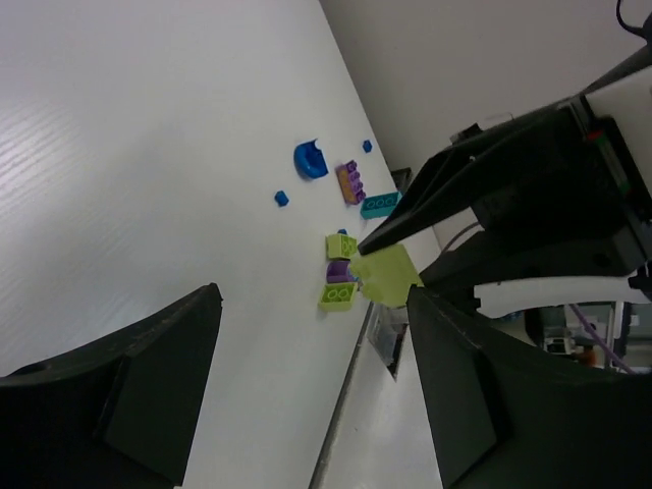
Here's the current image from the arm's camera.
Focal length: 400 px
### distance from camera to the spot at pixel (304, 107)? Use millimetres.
Approximately 535 millimetres.

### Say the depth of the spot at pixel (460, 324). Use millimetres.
Approximately 100 millimetres.

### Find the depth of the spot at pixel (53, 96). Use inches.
Approximately 10.4 inches.

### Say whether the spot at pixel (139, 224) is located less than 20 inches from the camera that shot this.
Yes.

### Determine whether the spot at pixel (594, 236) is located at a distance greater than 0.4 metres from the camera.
No.

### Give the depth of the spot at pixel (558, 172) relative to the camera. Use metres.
Approximately 0.184 metres.

